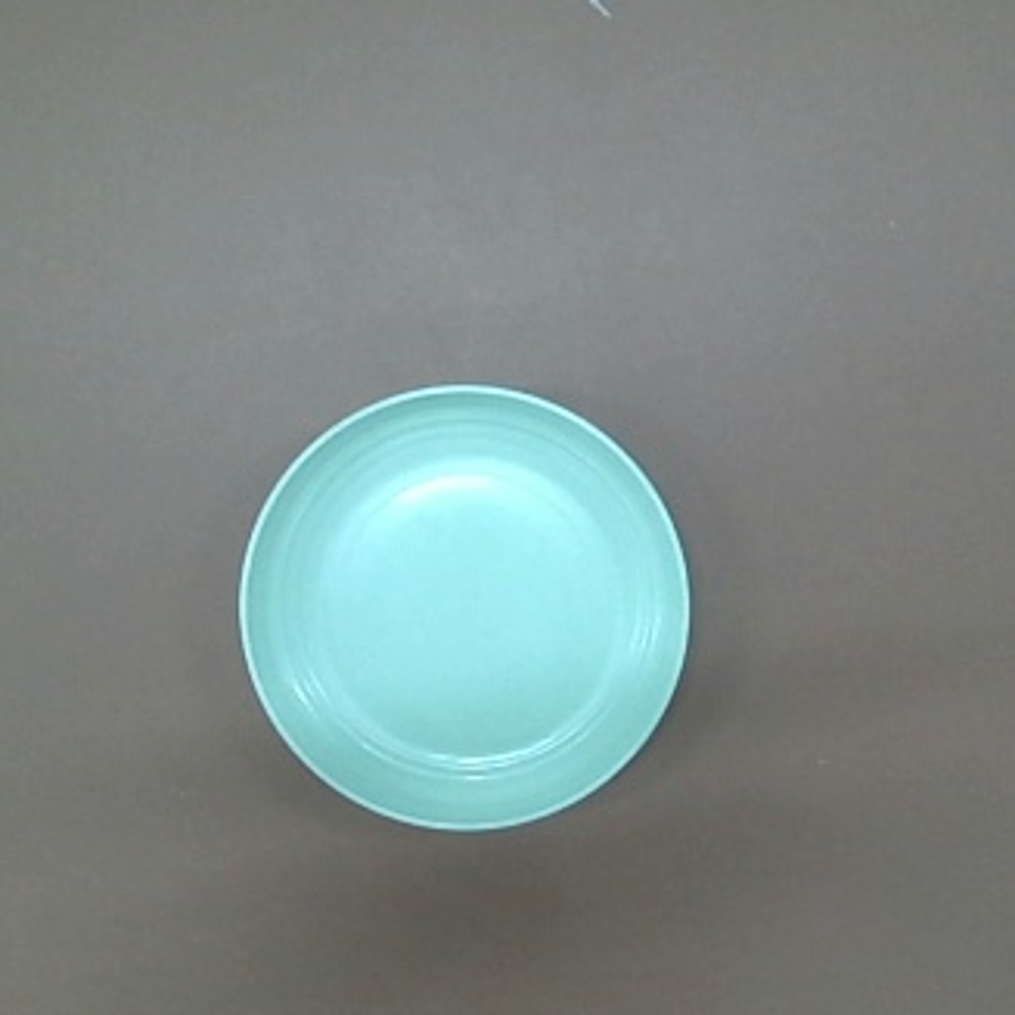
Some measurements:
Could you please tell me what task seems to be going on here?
Possibly picking up or placing a dish
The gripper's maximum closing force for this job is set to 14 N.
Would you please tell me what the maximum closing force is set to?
The maximum closing force is set to 14 N.
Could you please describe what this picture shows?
A round, shiny mint-green plate sits on a plain grey-brown surface, with a small pale mark at the top edge of the view.
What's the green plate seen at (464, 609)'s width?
19.9 centimeters
